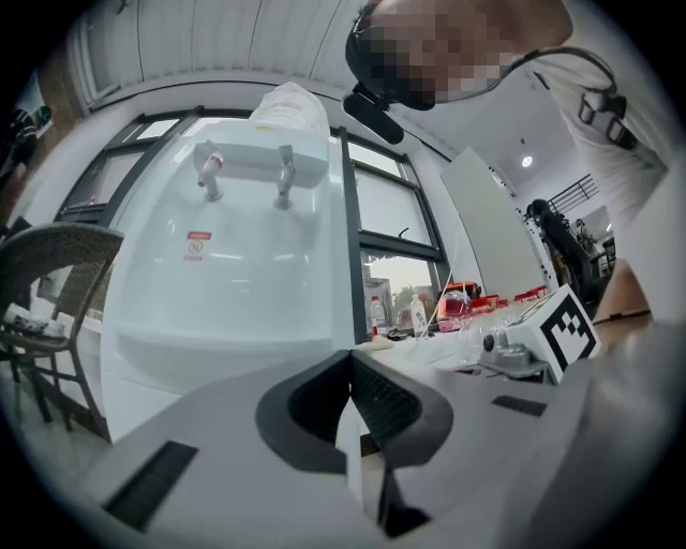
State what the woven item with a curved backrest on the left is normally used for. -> It is normally used for sitting on.
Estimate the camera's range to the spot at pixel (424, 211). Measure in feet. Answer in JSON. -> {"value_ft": 4.8}
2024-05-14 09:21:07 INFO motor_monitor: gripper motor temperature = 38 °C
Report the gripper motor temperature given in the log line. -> The gripper motor temperature is 38 °C.
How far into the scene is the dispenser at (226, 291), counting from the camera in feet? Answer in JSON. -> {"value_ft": 0.5}
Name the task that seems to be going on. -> Working at a water dispenser with a gripper
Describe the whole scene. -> A gripper with dark padded jaws points towards a white water dispenser with two taps, which stands in front of dark-framed windows. A woven chair is on the left, while bottles and a black-and-white square marker are on the right. A person wearing a white top and a head strap leans in at the upper right, with their face pixelated.
